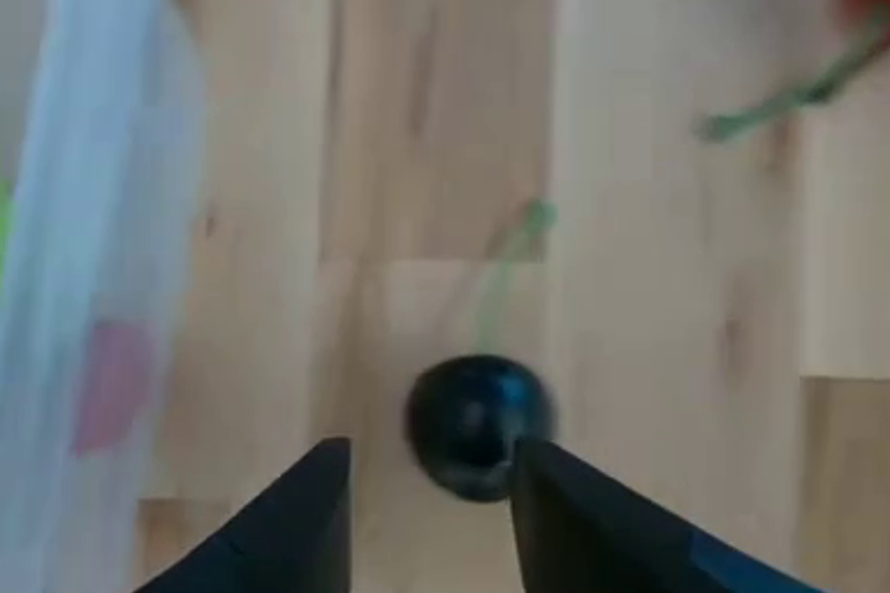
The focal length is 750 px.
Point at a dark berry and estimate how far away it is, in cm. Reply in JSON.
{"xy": [473, 425], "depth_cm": 12.3}
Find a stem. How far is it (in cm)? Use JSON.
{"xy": [833, 77], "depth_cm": 13.1}
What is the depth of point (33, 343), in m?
0.126
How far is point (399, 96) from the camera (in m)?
0.147
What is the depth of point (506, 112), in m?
0.142
